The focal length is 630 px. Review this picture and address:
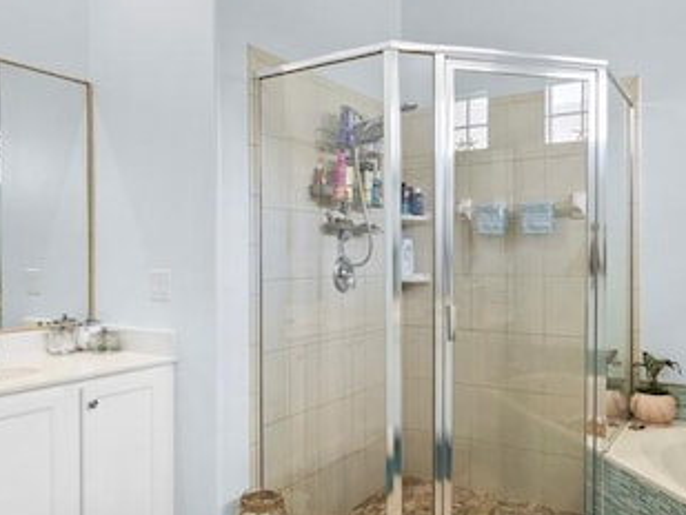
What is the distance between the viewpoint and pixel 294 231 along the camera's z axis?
99.8 inches

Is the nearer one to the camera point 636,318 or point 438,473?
point 438,473

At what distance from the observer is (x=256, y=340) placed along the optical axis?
2519 millimetres

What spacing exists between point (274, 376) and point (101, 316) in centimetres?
80

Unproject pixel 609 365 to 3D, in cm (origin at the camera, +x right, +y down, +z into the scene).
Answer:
(107, 43, 246)

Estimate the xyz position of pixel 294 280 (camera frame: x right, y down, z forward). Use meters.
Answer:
(-0.19, 0.10, 2.54)

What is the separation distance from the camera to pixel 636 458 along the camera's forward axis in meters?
2.23

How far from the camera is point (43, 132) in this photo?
2.64m

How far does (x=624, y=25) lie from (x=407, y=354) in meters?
1.81

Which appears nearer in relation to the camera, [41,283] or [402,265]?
[402,265]

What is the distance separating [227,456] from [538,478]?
1.22 metres

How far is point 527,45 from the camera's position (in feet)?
10.0

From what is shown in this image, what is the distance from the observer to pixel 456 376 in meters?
2.27

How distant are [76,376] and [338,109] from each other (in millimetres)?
1323

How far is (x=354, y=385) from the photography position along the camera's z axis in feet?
8.09

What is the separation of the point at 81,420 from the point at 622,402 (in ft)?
6.87

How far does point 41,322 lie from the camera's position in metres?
2.61

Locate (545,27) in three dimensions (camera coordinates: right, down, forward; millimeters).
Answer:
(979, -1102, 3002)

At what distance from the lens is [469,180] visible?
2.32 metres

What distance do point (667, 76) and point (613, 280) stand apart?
93cm
